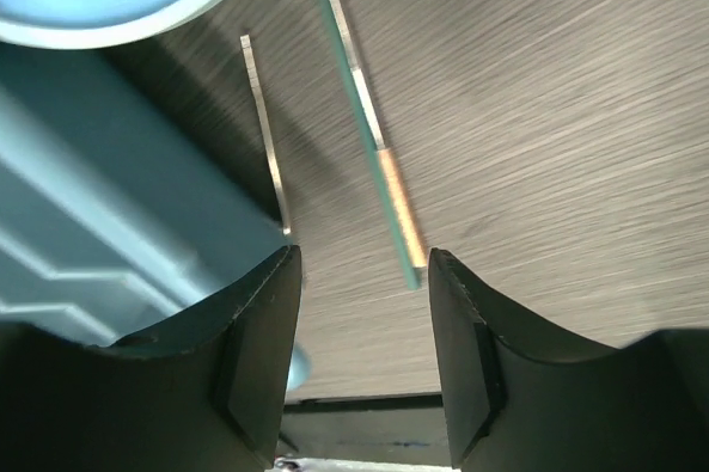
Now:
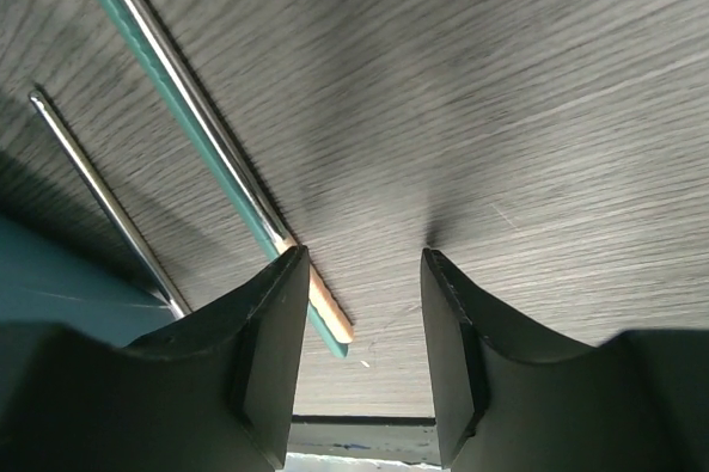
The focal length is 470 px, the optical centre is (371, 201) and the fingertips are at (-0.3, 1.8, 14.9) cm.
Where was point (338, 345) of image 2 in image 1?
[414, 274]
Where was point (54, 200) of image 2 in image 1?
[225, 129]
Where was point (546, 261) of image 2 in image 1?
[579, 162]
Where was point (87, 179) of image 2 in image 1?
[256, 105]
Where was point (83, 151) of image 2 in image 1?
[260, 82]
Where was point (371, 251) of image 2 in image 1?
[447, 163]
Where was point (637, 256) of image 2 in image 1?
[645, 152]
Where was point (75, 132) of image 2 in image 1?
[259, 65]
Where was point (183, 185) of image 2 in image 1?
[320, 107]
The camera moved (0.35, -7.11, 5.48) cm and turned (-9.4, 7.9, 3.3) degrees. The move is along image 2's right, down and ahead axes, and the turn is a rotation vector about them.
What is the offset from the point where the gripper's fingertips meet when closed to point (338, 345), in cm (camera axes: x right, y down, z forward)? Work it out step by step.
In image 1: (414, 274)
Lens distortion: small
Corrected for the turn = (414, 274) rotated by (9.4, -7.9, -3.3) degrees = (351, 195)
Shift in y = 195 − 345 = -150 px
Pixels from centre = 195 − 201 = -6 px
Depth = (focal length × move down − pixels from centre × move ahead) / shift = (470 × (-7.11) − (-6) × 5.48) / (-150) = (-3341.7 − (-32.88)) / (-150) = -3308.82 / (-150) = 22.1 cm
Right of the camera = (x − centre x) × depth / focal length = (338 − 371) × 22.1 / 470 = -1.6 cm
Down from the camera = (y − centre y) × depth / focal length = (345 − 201) × 22.1 / 470 = 6.8 cm
From the fingertips = (right, down, depth) − fingertips = (-1.6, 6.8, 22.1) − (-0.3, 1.8, 14.9) = (-1.3, 5.0, 7.2) cm
Would the fingertips close on that exact spot? no
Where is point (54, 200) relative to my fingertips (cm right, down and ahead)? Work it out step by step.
In image 1: (225, 129)
Lens distortion: small
Corrected for the turn = (225, 129) rotated by (9.4, -7.9, -3.3) degrees = (136, 52)
Shift in y = 52 − 200 = -148 px
Pixels from centre = 52 − 201 = -149 px
Depth = (focal length × move down − pixels from centre × move ahead) / shift = (470 × (-7.11) − (-149) × 5.48) / (-148) = (-3341.7 − (-816.52)) / (-148) = -2525.18 / (-148) = 17.1 cm
Right of the camera = (x − centre x) × depth / focal length = (54 − 371) × 17.1 / 470 = -11.5 cm
Down from the camera = (y − centre y) × depth / focal length = (200 − 201) × 17.1 / 470 = 0.0 cm
From the fingertips = (right, down, depth) − fingertips = (-11.5, 0.0, 17.1) − (-0.3, 1.8, 14.9) = (-11.2, -1.8, 2.2) cm
Would the fingertips close on that exact spot? no
